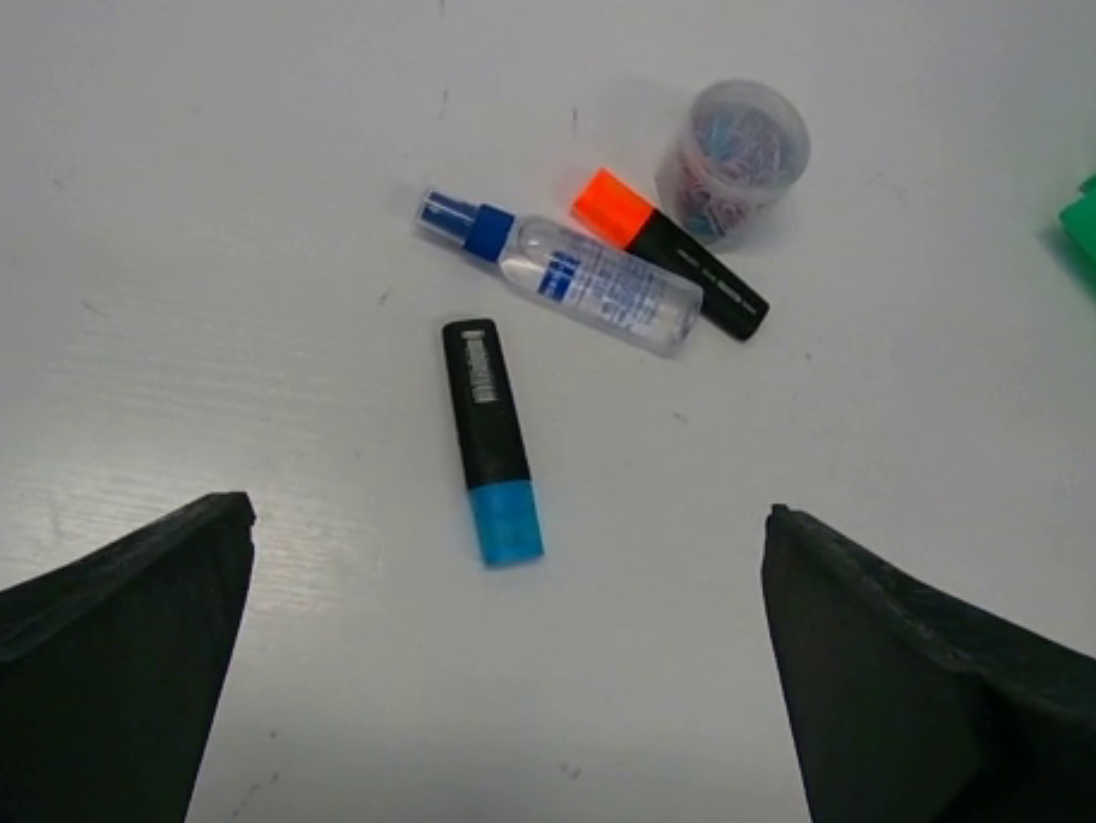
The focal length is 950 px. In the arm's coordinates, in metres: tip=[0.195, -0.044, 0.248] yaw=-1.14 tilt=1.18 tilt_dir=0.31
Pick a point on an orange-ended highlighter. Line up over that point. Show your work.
Orange-ended highlighter: at (617, 214)
Going straight down, the gripper lands at: (352, 620)
Offset right in the image ≈ 0.106 m
Offset up in the image ≈ 0.183 m
Image right, in the arm's axes = (cos(yaw), sin(yaw)) = (cos(-1.14), sin(-1.14)) = (0.418, -0.909)
Image up, in the arm's axes = (-sin(yaw), cos(yaw)) = (0.909, 0.418)
Move = offset right × image right + offset up × image up = 0.106 × (0.418, -0.909) + 0.183 × (0.909, 0.418) = (0.211, -0.020) m
Goal = tip + move = (0.195, -0.044) + (0.211, -0.020) = (0.406, -0.064) m
Length of the move = √(0.211² + (-0.020)²) = 0.212 m
Lined up before moving (within 0.02 m)? 0.212 ≥ 0.02, so no
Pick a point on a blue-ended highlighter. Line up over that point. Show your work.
Blue-ended highlighter: at (488, 433)
Going straight down, the gripper lands at: (352, 620)
Offset right in the image ≈ 0.049 m
Offset up in the image ≈ 0.076 m
Image right, in the arm's axes = (cos(yaw), sin(yaw)) = (cos(-1.14), sin(-1.14)) = (0.418, -0.909)
Image up, in the arm's axes = (-sin(yaw), cos(yaw)) = (0.909, 0.418)
Move = offset right × image right + offset up × image up = 0.049 × (0.418, -0.909) + 0.076 × (0.909, 0.418) = (0.090, -0.013) m
Goal = tip + move = (0.195, -0.044) + (0.090, -0.013) = (0.285, -0.057) m
Length of the move = √(0.090² + (-0.013)²) = 0.091 m
Lined up before moving (within 0.02 m)? 0.091 ≥ 0.02, so no
